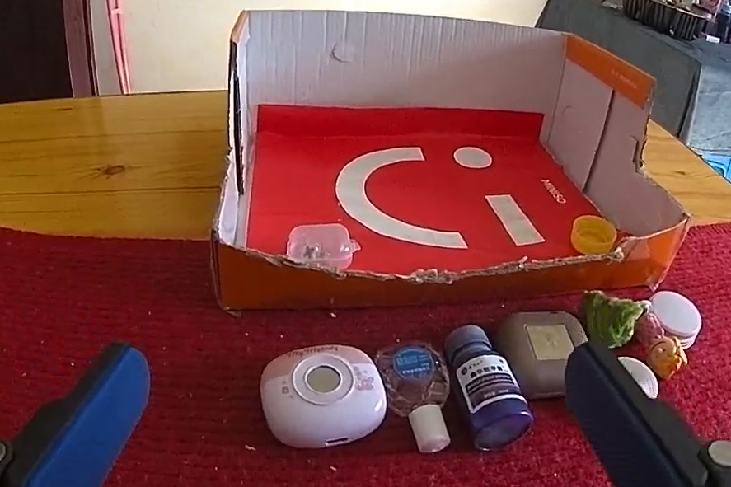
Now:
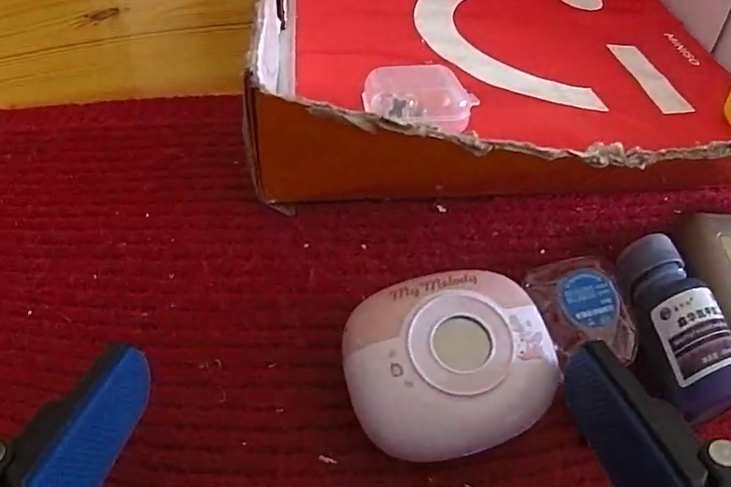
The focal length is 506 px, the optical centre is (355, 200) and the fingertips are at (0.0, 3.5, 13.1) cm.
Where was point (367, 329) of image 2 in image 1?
[272, 372]
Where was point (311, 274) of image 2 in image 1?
[249, 350]
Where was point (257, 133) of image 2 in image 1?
[218, 267]
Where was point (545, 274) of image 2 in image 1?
[390, 350]
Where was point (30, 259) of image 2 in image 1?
[72, 334]
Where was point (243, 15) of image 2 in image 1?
[216, 180]
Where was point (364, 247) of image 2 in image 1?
[282, 336]
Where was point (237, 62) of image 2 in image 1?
[208, 221]
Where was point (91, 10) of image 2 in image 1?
[101, 164]
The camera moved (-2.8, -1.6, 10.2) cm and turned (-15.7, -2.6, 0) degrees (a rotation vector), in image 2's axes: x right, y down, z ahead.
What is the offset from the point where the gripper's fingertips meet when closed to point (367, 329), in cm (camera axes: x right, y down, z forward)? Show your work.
Same point in image 1: (272, 372)
Lens distortion: too large to triangulate
Estimated depth ~ 11.6 cm
Right of the camera = (x - centre x) * depth / focal length = (367 - 355) * 11.6 / 506 = 0.3 cm
Down from the camera = (y - centre y) * depth / focal length = (329 - 200) * 11.6 / 506 = 3.0 cm
Offset = (right, down, depth) - fingertips = (0.3, 3.0, 11.6) - (0.0, 3.5, 13.1) = (0.3, -0.5, -1.5) cm
If I closed now, would that point be between the fingertips? yes
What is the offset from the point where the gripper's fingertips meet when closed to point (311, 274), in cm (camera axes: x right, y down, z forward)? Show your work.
Same point in image 1: (249, 350)
Lens distortion: too large to triangulate
Estimated depth ~ 15.0 cm
Right of the camera = (x - centre x) * depth / focal length = (311 - 355) * 15.0 / 506 = -1.3 cm
Down from the camera = (y - centre y) * depth / focal length = (274 - 200) * 15.0 / 506 = 2.2 cm
Offset = (right, down, depth) - fingertips = (-1.3, 2.2, 15.0) - (0.0, 3.5, 13.1) = (-1.3, -1.3, 1.9) cm
If I closed now, would that point be between the fingertips? no
